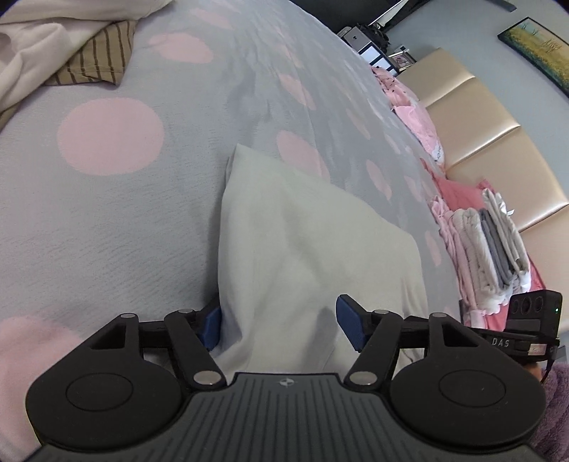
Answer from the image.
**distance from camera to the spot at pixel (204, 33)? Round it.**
approx. 25 cm

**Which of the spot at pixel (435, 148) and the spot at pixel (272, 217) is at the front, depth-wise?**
the spot at pixel (272, 217)

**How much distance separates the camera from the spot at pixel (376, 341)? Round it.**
approx. 8 cm

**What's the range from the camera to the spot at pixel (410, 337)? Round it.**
approx. 8 cm

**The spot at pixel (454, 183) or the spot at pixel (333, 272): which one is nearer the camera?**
the spot at pixel (333, 272)

